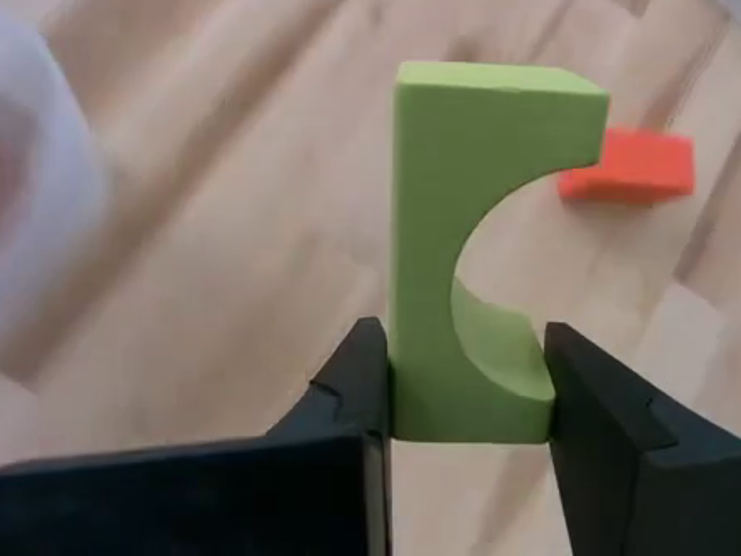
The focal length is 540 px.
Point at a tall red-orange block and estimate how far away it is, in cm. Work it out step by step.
Location: (641, 174)
Edges: (624, 201), (629, 130)
Size in pixels = sqrt((629 - 624)^2 + (201 - 130)^2) = 71 px
True size: about 3.6 cm
Depth = focal length * true size / size in pixels = 540 * 3.6 / 71 = 27.4 cm
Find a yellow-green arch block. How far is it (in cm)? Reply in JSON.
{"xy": [499, 124], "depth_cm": 7.0}
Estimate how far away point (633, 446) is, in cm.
6.5
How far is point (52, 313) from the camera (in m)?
0.212
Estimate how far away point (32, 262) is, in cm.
21.2
